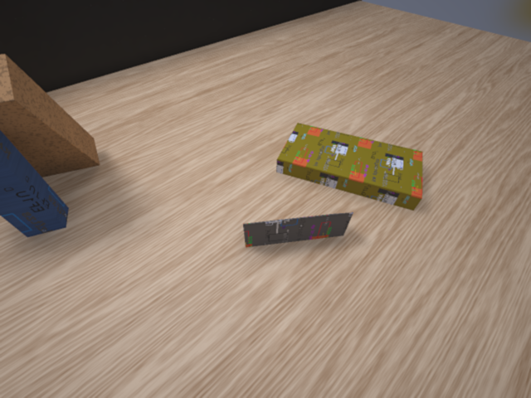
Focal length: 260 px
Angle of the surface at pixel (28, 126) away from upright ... 31 deg
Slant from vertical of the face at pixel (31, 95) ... 0 deg
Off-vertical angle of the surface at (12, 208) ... 0 deg
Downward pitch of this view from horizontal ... 49 deg
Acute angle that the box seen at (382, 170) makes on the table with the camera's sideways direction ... 22 deg
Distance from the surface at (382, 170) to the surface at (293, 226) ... 0.157 metres
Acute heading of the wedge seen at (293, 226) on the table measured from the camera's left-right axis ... 8 deg
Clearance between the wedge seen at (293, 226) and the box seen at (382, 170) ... 0.042 metres
